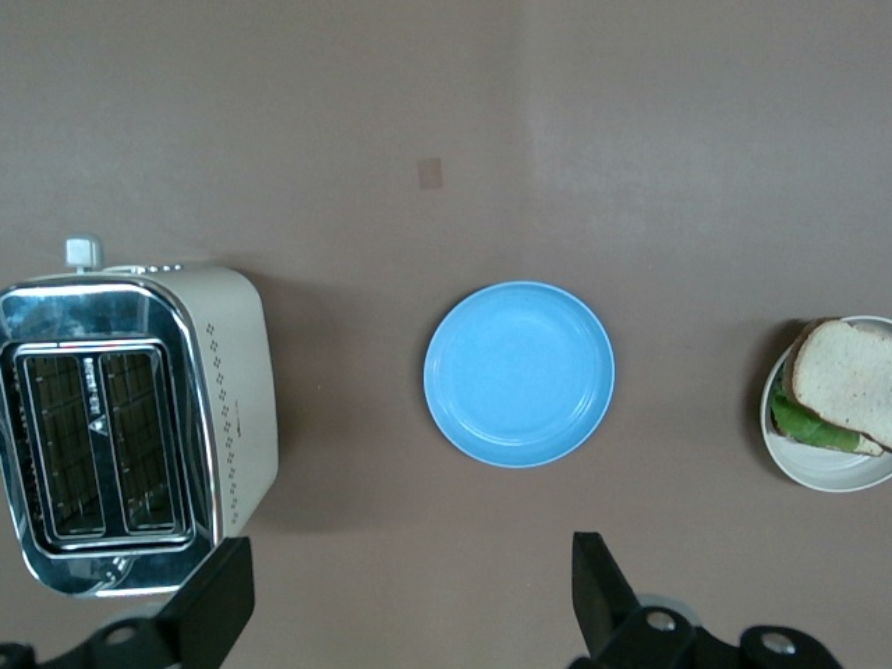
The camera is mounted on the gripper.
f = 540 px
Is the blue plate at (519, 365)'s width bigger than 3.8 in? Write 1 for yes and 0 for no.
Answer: 1
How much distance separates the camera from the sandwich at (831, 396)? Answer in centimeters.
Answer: Approx. 56.7 cm
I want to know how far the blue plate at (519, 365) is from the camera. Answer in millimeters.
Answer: Approx. 573 mm
